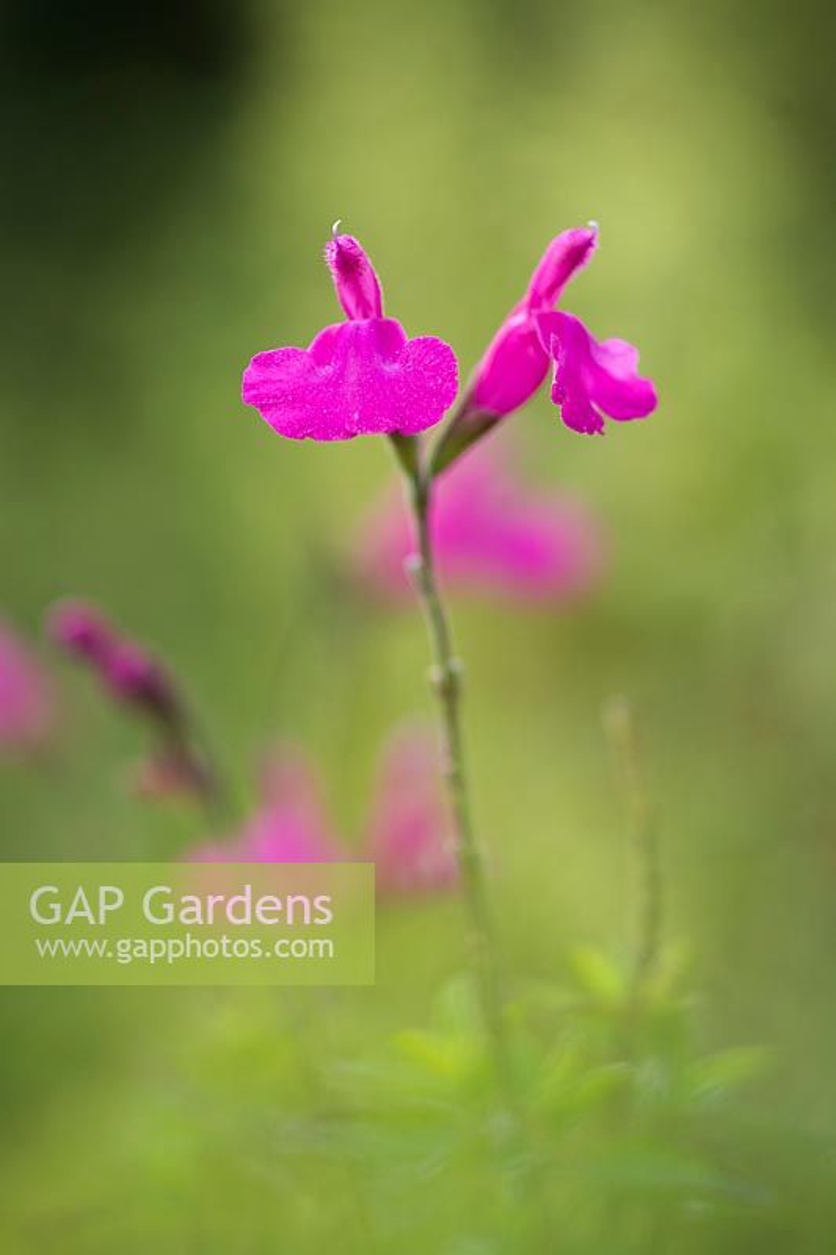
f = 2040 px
Input: What is the distance between the camera and the pink petal at (353,383)?
a. 44 cm b. 6 cm c. 11 cm d. 22 cm
Output: d
Input: Is the flower stalk at (457,767) nearer than 50 cm to the camera or not?
a. No b. Yes
Output: b
Input: Say the depth of the pair of pink flowers at (427,366).
a. 22 cm b. 43 cm c. 84 cm
Output: a
